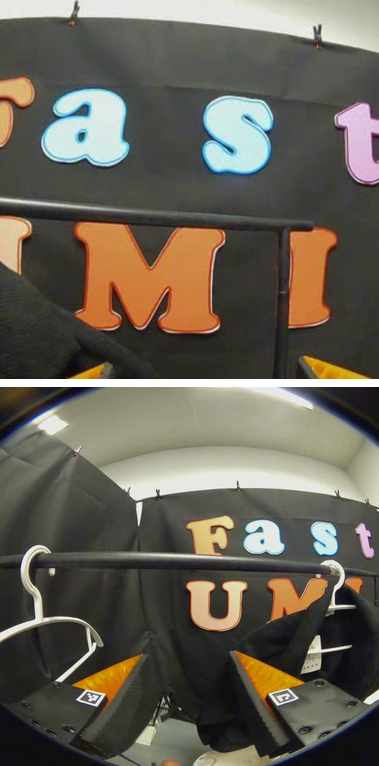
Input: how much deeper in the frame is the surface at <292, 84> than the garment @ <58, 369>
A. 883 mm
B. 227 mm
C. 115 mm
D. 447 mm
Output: A
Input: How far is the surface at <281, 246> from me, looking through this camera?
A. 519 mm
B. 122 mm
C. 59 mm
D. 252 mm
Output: A
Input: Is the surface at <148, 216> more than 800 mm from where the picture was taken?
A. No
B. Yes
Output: A
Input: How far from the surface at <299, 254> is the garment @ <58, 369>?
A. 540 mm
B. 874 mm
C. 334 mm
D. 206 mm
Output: B
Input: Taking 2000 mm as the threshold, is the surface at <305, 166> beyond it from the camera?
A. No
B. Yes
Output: A
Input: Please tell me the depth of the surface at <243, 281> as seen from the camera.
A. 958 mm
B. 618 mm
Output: A
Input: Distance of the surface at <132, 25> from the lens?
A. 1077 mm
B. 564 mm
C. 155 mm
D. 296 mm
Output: A
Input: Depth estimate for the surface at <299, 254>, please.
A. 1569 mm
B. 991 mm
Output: B
